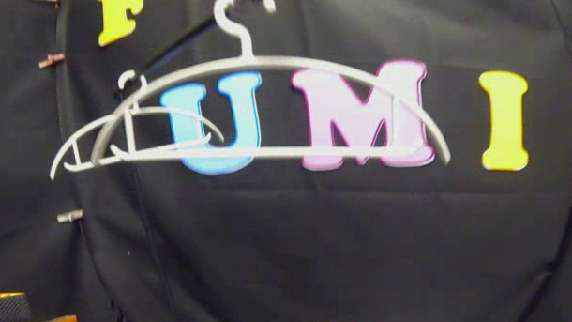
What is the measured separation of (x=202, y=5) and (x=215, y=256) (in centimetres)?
90.0

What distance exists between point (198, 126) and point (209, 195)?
0.774 feet

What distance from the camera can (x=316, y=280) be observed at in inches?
31.56

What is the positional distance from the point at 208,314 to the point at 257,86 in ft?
2.958

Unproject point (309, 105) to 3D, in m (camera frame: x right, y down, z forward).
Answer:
(0.065, -0.163, 0.768)

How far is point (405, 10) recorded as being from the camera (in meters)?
0.675

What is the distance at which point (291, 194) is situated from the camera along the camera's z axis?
79.3cm

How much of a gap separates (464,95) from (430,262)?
1.676ft

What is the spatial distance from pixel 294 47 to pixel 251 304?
2.907ft

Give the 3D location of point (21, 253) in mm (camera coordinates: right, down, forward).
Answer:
(-924, 340, 697)

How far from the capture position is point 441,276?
71.8cm

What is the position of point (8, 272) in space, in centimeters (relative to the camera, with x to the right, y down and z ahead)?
(-97.3, 42.1, 64.4)

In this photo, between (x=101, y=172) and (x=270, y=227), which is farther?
(x=101, y=172)

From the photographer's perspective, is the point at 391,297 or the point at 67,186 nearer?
the point at 391,297

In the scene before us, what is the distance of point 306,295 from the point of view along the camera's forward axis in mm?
814

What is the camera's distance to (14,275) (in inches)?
26.01

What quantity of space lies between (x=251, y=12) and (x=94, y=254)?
43.75 inches

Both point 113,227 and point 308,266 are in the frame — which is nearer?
point 308,266

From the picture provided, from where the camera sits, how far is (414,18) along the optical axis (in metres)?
0.673

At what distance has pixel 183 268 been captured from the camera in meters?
0.914

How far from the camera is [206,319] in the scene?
0.945 metres
